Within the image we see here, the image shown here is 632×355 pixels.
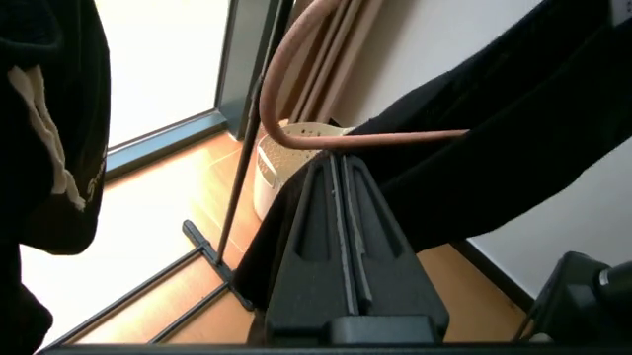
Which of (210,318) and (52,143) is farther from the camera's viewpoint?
(210,318)

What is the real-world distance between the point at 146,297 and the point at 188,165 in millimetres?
564

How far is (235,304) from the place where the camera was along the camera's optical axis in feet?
3.577

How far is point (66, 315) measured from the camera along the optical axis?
0.934m

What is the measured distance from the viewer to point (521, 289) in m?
1.417

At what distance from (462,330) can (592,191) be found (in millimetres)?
707

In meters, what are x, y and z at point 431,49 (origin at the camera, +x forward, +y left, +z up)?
(1.218, -0.457, 0.496)

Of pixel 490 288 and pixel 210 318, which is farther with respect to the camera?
pixel 490 288

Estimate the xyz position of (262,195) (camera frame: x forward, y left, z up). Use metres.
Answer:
(1.180, 0.184, -0.063)

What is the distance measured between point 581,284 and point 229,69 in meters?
1.298

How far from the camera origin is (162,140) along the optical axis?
1336mm

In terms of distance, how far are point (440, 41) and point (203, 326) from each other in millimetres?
1302

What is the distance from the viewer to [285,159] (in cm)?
135.0

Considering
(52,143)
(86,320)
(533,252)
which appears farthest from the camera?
(533,252)

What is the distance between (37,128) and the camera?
24.2cm

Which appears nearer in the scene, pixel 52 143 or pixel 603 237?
pixel 52 143

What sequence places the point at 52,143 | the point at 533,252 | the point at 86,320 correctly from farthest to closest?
the point at 533,252 → the point at 86,320 → the point at 52,143

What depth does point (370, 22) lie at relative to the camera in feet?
3.935

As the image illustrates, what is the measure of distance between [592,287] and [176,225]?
117.8 cm

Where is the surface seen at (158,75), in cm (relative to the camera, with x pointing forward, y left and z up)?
(117.8, 57.0, 38.4)

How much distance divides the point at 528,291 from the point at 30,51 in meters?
1.772

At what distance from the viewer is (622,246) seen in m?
1.098

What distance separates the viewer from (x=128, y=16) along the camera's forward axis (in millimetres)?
942
